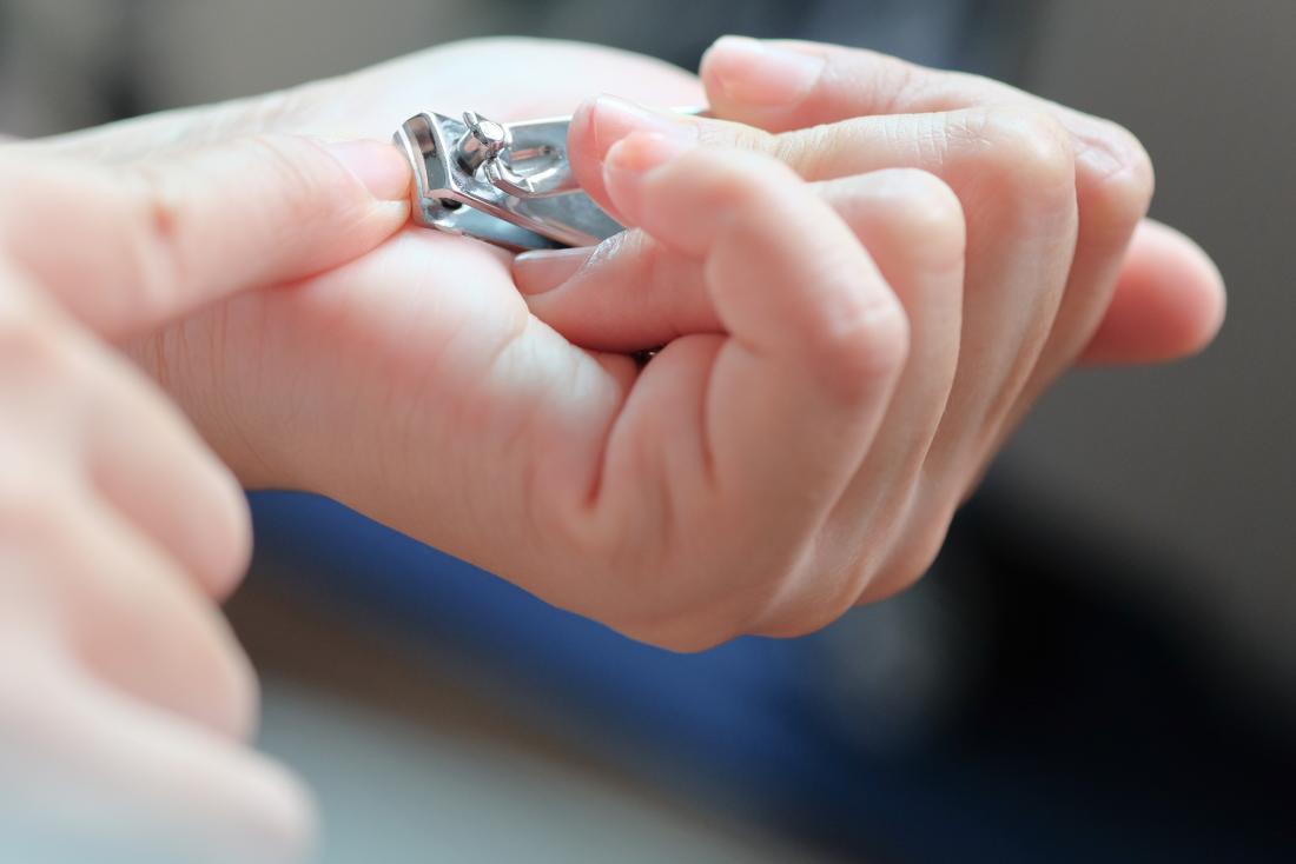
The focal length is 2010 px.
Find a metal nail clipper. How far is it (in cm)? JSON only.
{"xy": [500, 181], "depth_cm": 22.4}
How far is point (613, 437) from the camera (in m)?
0.204
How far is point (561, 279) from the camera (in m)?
0.220
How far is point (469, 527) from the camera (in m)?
0.215
